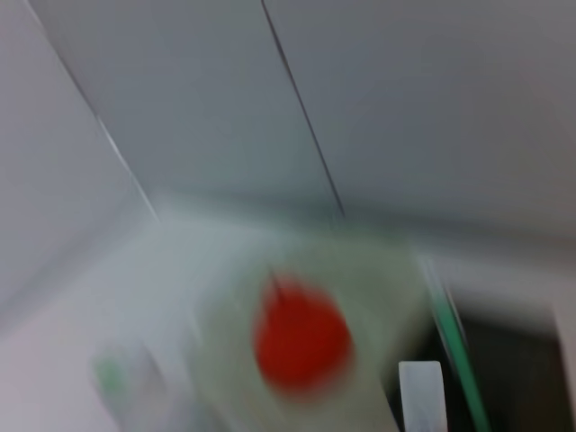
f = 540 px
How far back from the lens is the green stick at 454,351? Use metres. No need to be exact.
0.45
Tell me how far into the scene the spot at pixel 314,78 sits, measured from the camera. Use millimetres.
573
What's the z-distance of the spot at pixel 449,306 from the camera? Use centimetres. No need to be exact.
51
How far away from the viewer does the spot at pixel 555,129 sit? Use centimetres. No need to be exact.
45
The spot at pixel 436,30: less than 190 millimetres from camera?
no
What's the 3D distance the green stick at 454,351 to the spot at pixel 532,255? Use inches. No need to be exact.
6
